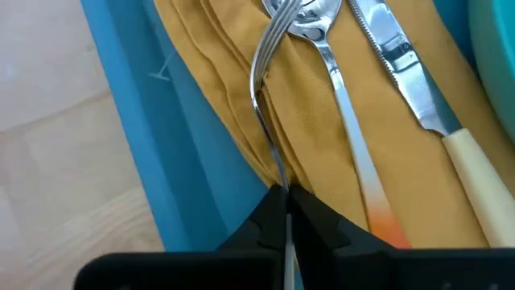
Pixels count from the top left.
If the picture were reflected across its vertical centre line, is the fork at pixel (256, 75) then to the left or right of the spoon at pixel (346, 121)? Answer: right
Printed on a clear overhead transparency and flipped over, which side of the spoon at pixel (346, 121) would the fork at pixel (256, 75) show up on, left or right? Answer: right
To centre the knife at pixel (418, 89), which direction would be counterproductive to pan, right or left? Answer: left
